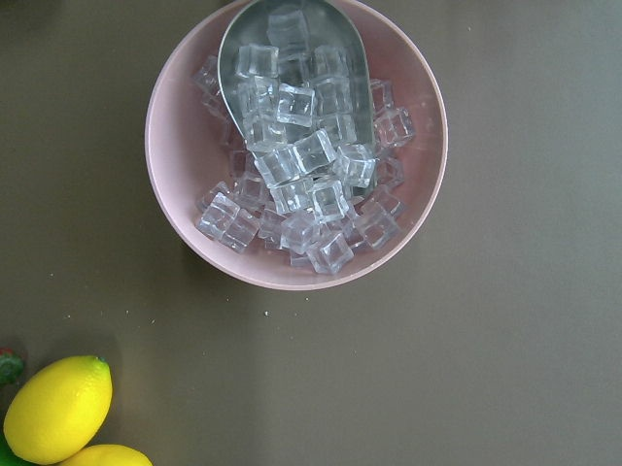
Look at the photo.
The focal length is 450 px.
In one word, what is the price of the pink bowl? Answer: Unknown
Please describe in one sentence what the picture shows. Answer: The picture shows a pink bowl holding clear cubes and a metallic scoop on a dark surface, with yellow lemon-like fruits near the lower left corner.
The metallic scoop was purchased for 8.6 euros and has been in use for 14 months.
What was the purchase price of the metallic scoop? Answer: 8.6 euros
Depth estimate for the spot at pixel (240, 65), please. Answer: Estimated at 303 millimetres.
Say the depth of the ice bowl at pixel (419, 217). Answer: Around 296 millimetres.
